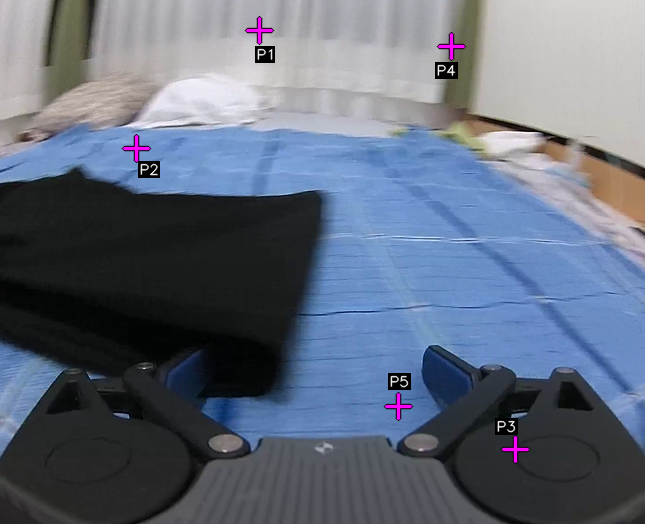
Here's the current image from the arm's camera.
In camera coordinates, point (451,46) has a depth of one hundred forty-one centimetres.
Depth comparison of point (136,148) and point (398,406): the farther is point (136,148).
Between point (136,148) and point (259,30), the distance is one hundred twenty-two centimetres.
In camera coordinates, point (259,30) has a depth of one hundred thirty-six centimetres.
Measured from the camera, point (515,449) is five centimetres away.
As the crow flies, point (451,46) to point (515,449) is one hundred ninety-one centimetres.
